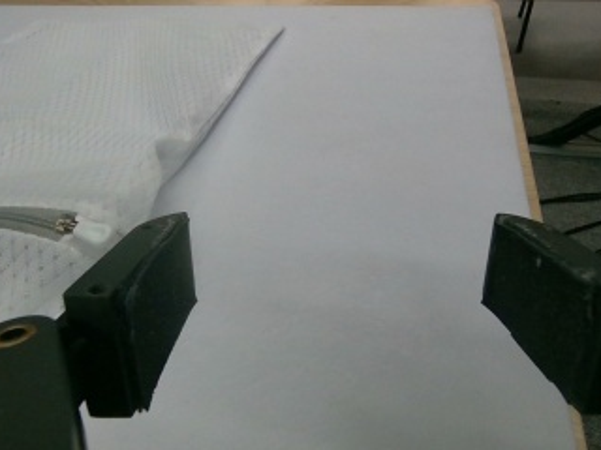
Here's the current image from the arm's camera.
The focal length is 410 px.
(1) Between the point at column 372, row 205 and the point at column 339, row 51, which is further from where the shot was taken?
Solution: The point at column 339, row 51.
(2) What's the spatial distance between the point at column 382, row 165 and the bag @ column 61, row 132?
Solution: About 22.9 cm.
(3) What's the depth to the point at column 91, row 334?
Solution: About 6.8 cm.
